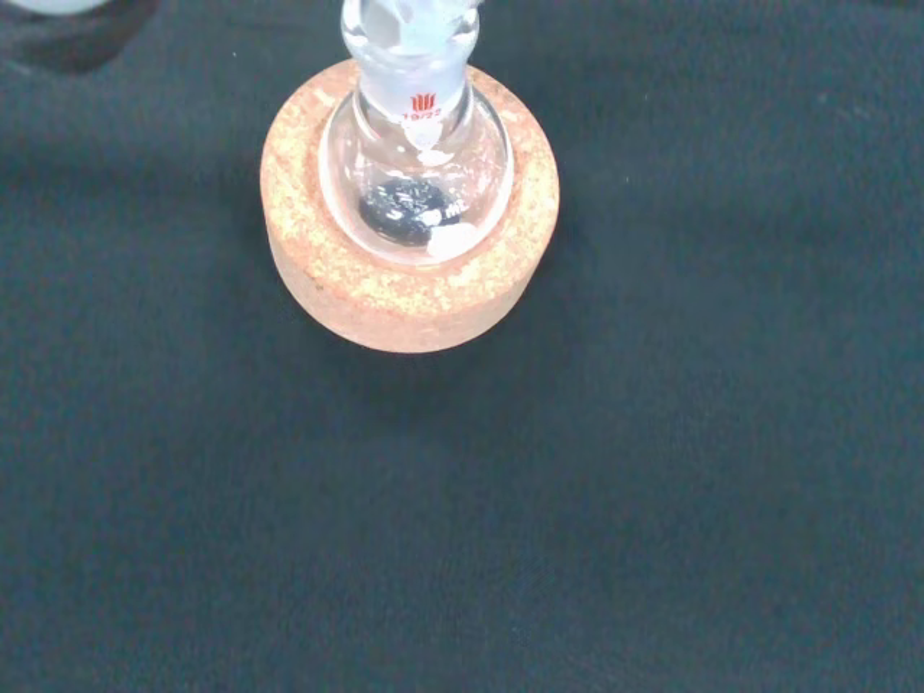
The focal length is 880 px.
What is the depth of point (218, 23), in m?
0.269
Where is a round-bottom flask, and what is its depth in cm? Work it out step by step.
Position in the image: (415, 158)
Endpoints: (324, 132), (506, 132)
Span in the image = 506 − 324 = 182 px
True span ≈ 4.5 cm
Distance = focal length × true span ÷ span in the image = 880 × 4.5 ÷ 182 = 21.8 cm
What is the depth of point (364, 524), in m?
0.227
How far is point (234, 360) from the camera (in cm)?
23.6
